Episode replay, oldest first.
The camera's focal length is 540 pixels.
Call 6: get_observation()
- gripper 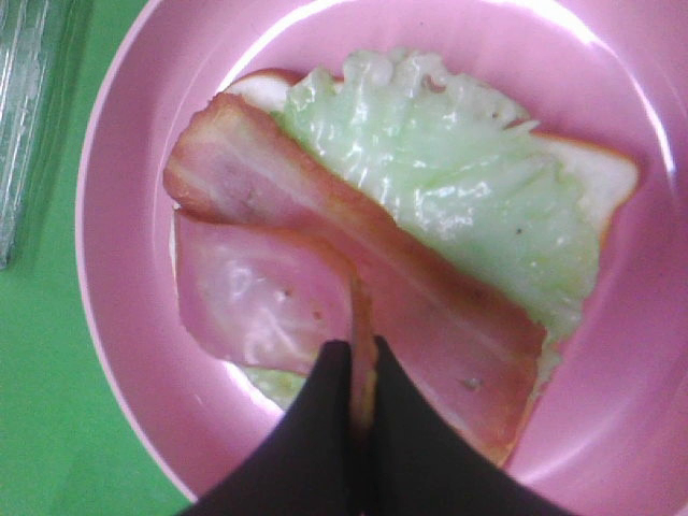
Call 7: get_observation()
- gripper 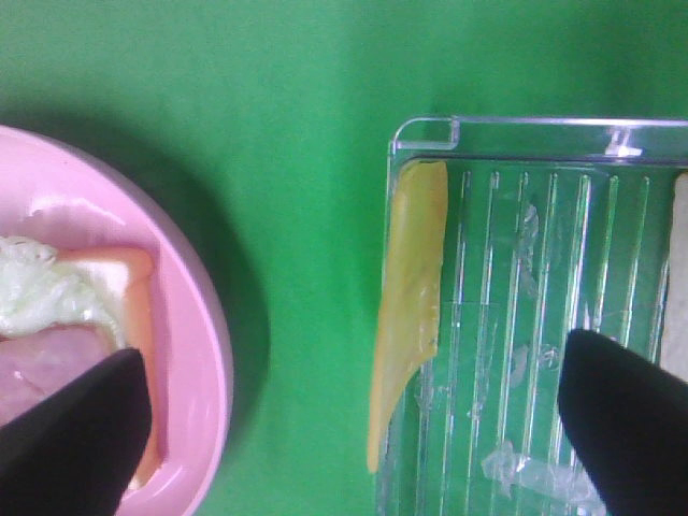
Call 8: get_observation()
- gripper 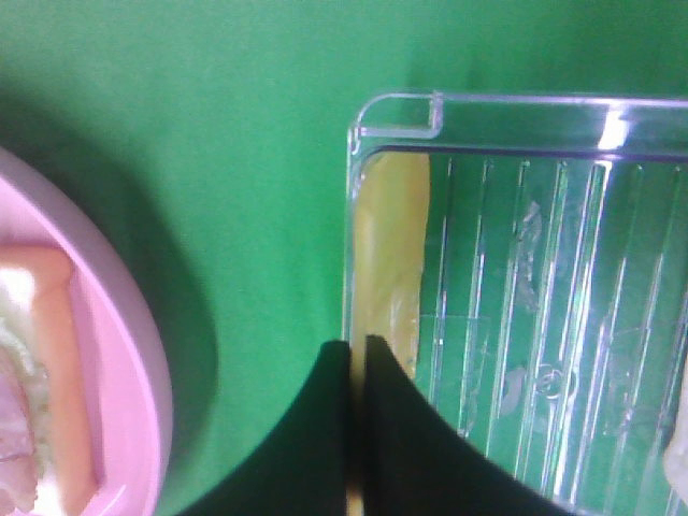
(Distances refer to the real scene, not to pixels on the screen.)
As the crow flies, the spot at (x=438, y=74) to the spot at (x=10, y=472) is 206 mm.
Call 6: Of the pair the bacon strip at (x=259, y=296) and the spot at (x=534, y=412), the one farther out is the spot at (x=534, y=412).
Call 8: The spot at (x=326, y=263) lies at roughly 193 mm from the camera.
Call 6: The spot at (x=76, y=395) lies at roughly 241 mm from the camera.
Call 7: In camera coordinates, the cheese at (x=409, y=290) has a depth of 188 mm.
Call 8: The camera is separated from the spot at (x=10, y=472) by 198 mm.
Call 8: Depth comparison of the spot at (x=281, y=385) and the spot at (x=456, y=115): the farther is the spot at (x=281, y=385).
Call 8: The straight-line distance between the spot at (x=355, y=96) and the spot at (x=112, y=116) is 85 mm.
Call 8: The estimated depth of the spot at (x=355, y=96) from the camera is 174 mm.
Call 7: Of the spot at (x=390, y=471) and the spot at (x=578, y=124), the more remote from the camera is the spot at (x=390, y=471).
